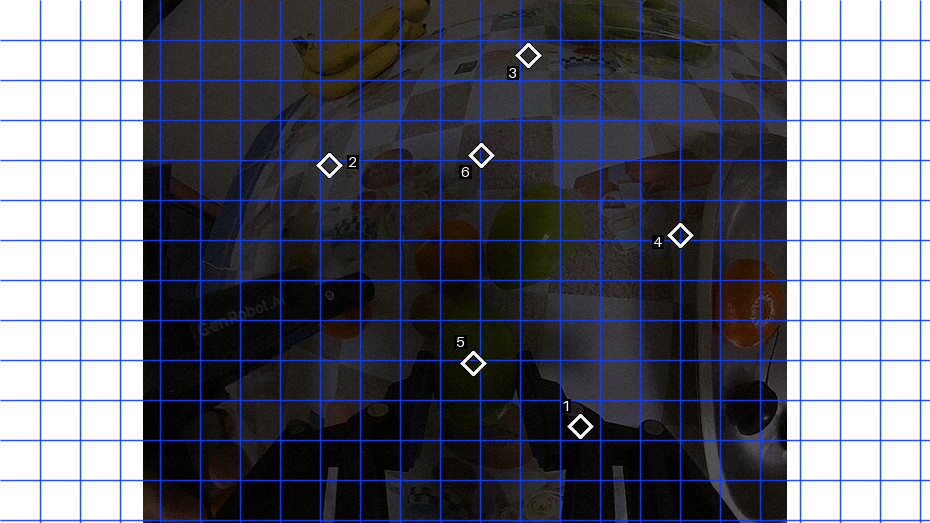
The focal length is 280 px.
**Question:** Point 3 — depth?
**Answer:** Close to 7.9 inches.

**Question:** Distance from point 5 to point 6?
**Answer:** It comes to 5.3 inches.

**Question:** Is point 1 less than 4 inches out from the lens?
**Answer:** yes

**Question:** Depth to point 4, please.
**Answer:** It's about 4.5 inches away.

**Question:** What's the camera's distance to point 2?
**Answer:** I'd say 10.0 inches.

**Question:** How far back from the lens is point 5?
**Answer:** Looks like 4.1 inches.

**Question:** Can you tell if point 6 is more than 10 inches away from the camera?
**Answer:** no

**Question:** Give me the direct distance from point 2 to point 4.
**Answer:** 12.1 inches

